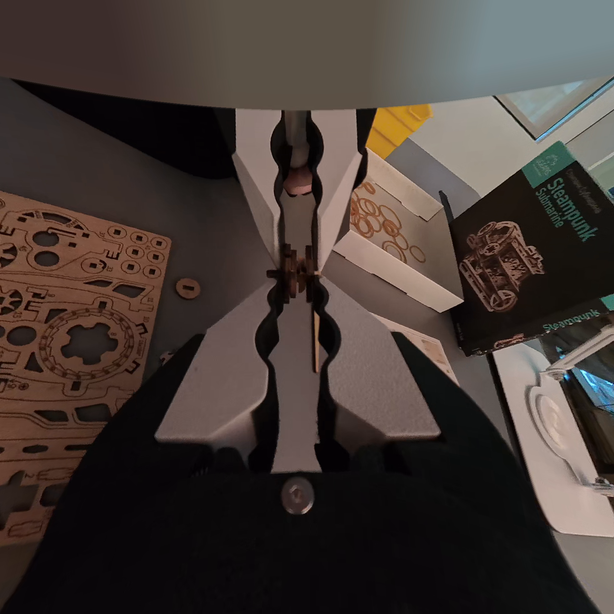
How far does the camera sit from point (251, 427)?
7.0cm

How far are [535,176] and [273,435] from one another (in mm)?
389

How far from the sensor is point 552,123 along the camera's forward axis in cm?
251.6

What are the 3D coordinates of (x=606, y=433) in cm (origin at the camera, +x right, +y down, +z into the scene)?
(211.8, 89.0, 201.7)

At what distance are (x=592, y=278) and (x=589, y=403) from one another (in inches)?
108.93

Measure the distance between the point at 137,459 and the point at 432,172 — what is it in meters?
0.684

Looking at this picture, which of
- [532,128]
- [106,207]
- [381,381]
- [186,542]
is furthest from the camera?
[532,128]

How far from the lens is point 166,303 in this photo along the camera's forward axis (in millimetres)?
179

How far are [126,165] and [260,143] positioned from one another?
0.133m

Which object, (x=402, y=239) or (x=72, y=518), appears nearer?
(x=72, y=518)

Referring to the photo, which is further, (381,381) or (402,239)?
(402,239)

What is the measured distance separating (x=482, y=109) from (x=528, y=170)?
2.924 meters

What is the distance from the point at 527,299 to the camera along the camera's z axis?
286 mm

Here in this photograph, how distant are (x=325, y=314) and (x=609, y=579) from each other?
1.481ft

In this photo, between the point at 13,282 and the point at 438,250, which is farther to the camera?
the point at 438,250

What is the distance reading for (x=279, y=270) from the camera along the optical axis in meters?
0.139

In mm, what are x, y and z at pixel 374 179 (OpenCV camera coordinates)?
(100, -189, 411)

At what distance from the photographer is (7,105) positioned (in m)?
0.179

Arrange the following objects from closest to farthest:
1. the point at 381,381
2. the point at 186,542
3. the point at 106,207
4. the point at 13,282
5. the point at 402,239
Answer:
the point at 186,542, the point at 381,381, the point at 13,282, the point at 106,207, the point at 402,239

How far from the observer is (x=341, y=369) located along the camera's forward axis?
3.20 inches

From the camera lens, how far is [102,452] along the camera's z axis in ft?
0.199

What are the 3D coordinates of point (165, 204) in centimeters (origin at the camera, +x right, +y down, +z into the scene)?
(-10.9, -7.9, 21.1)

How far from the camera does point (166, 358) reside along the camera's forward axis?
163 mm
